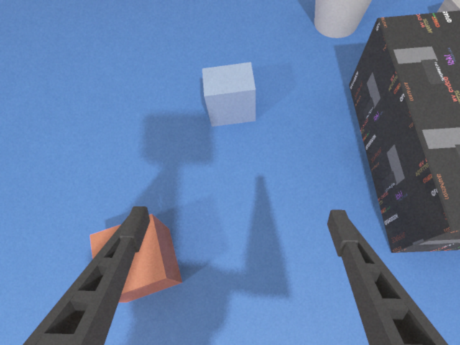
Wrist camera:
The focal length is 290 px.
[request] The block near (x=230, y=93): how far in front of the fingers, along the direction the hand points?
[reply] 0.162 m from the fingertips.
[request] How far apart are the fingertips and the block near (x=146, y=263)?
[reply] It measures 0.111 m.
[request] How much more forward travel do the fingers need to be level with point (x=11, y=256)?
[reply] Around 0.077 m forward.
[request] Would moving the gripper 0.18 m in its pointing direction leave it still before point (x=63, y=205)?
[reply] No
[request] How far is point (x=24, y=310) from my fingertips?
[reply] I'd put it at 0.232 m.
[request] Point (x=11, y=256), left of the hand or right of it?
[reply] I'd say left.
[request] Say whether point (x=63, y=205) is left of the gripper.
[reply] Yes
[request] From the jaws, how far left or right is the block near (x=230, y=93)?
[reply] 0.008 m to the left to line up with the block near (x=230, y=93).
